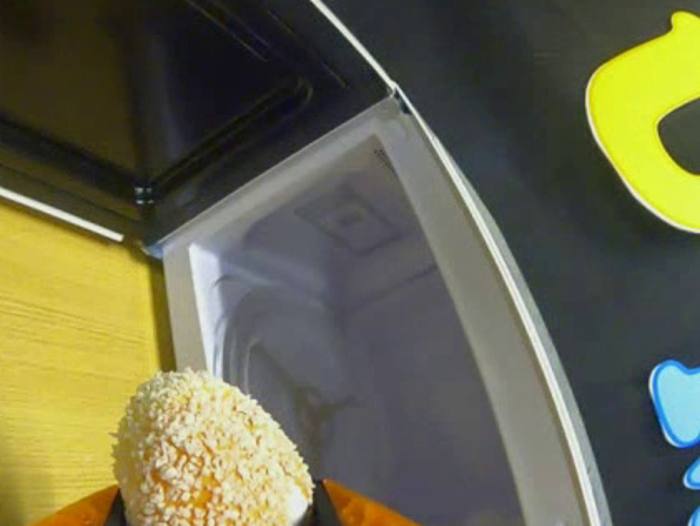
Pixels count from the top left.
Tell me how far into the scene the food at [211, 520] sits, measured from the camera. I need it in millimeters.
109 mm
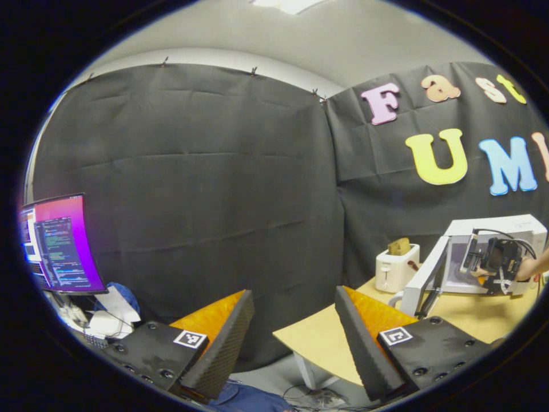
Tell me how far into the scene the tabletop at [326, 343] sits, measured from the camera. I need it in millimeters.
355 mm
